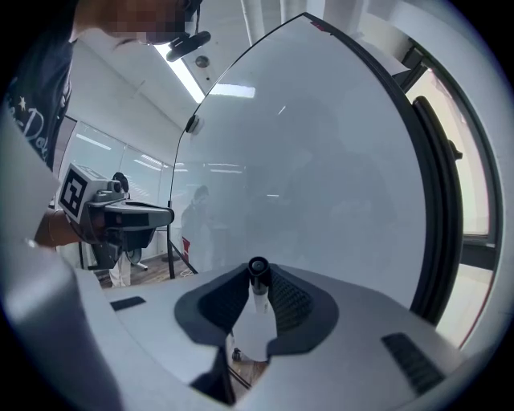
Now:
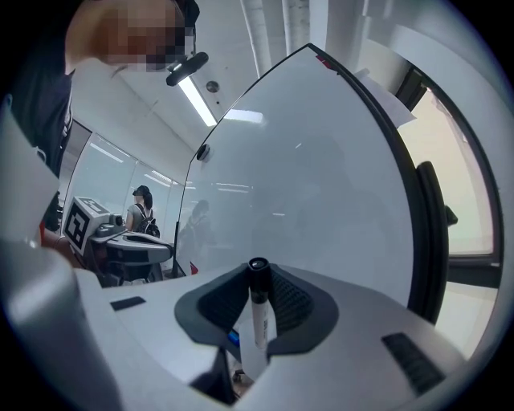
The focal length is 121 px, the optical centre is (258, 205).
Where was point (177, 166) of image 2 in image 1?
[166, 148]
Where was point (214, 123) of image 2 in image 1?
[202, 98]
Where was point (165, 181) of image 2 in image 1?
[156, 165]
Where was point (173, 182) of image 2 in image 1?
[163, 165]
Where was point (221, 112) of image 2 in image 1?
[210, 86]
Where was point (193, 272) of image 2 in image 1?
[185, 247]
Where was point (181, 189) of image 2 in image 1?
[171, 172]
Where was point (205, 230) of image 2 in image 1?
[195, 201]
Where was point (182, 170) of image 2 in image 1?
[172, 152]
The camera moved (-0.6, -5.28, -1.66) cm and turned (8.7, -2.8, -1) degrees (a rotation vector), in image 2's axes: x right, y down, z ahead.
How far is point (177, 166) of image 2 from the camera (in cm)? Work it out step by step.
In image 1: (166, 148)
Lens distortion: too large to triangulate
Depth ≈ 298.7 cm
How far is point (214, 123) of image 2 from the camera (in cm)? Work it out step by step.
In image 1: (202, 98)
Lens distortion: too large to triangulate
Depth ≈ 177.7 cm
